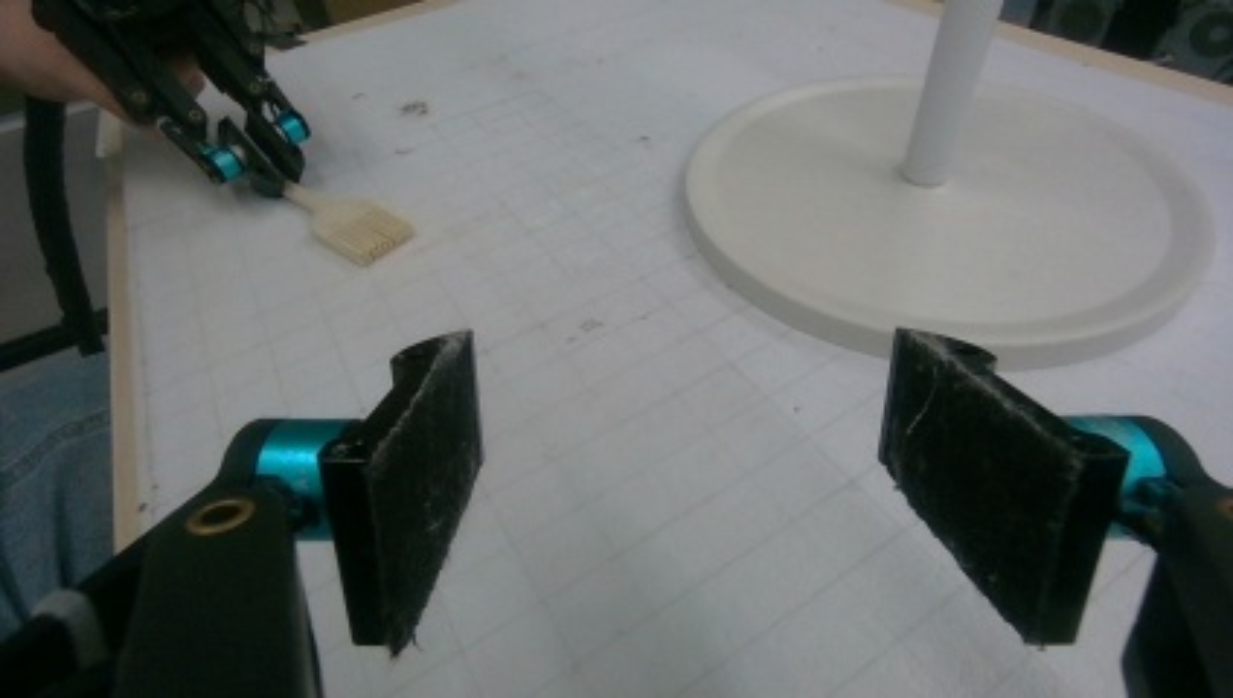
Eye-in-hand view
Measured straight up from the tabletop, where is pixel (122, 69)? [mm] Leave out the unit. 70
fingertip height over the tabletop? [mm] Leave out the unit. 84
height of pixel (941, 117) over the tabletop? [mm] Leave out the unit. 43
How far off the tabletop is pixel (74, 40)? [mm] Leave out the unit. 83
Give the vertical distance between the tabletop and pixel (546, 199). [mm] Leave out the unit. 0
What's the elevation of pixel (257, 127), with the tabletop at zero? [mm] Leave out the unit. 34
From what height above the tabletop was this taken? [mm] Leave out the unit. 170
